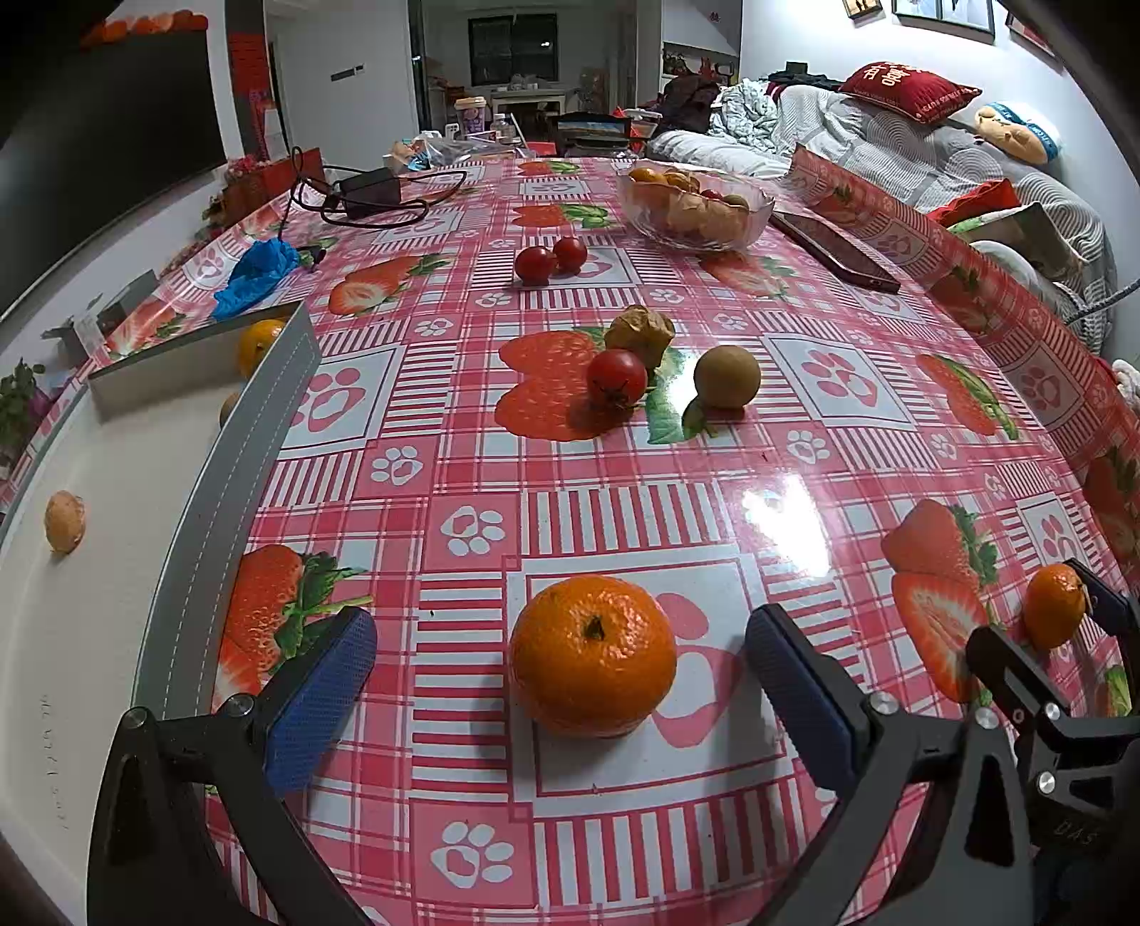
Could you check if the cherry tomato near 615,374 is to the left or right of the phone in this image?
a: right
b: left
b
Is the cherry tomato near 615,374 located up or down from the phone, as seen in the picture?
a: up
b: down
b
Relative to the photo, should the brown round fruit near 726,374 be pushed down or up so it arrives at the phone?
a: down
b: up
b
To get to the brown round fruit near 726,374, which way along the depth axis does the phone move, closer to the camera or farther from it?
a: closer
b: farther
a
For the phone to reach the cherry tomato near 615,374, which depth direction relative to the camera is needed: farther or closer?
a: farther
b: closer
b
